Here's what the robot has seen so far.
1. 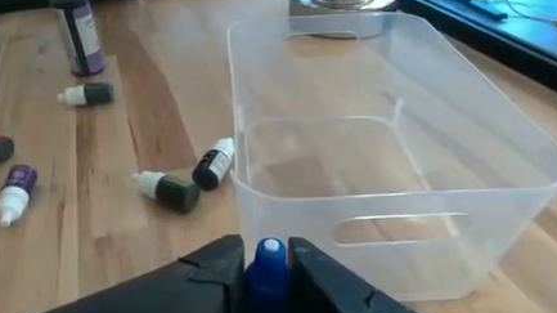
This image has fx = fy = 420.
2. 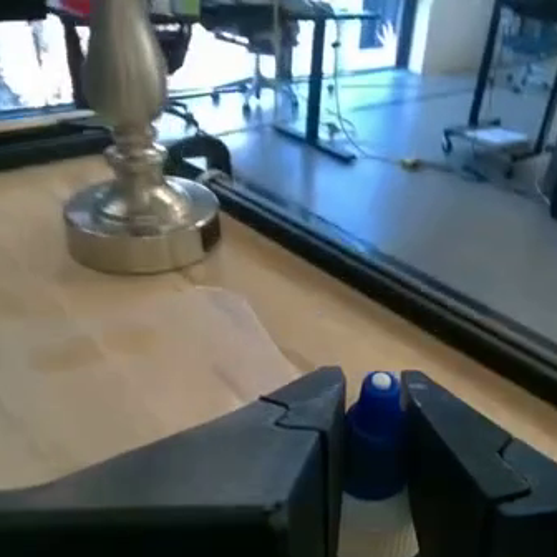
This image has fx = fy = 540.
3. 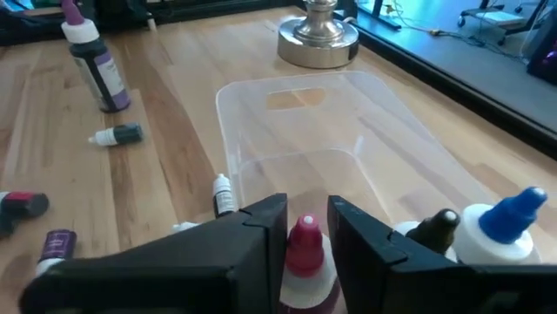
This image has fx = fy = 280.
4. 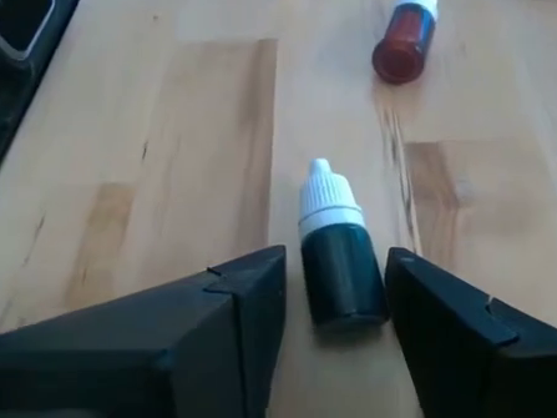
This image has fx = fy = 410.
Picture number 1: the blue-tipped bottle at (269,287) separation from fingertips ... 19 millimeters
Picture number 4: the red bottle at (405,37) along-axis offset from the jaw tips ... 42 millimeters
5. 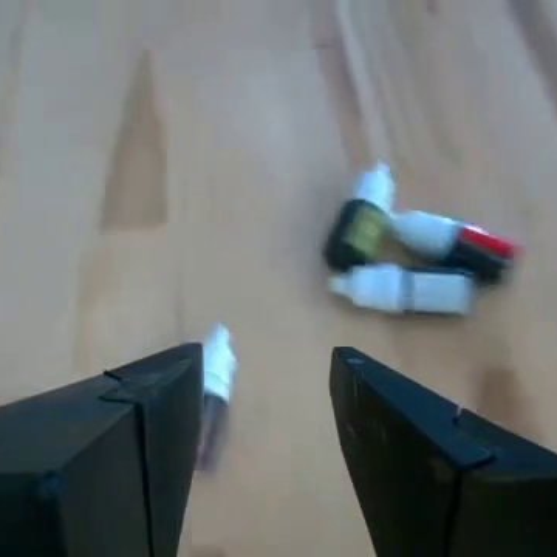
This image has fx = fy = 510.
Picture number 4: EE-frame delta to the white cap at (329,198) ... 4 millimeters to the left, then 19 millimeters up, then 0 millimeters back
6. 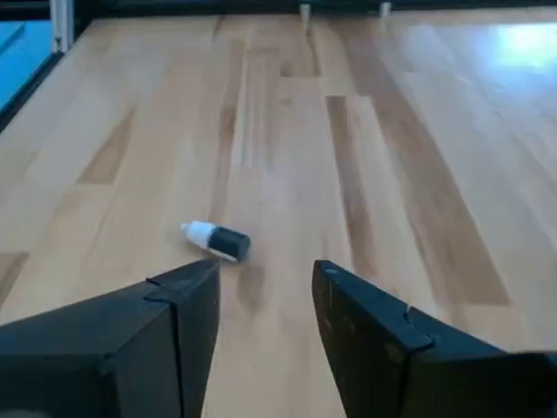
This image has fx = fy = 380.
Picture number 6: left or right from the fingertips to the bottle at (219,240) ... left
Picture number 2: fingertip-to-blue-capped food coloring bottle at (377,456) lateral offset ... 2 millimeters to the left
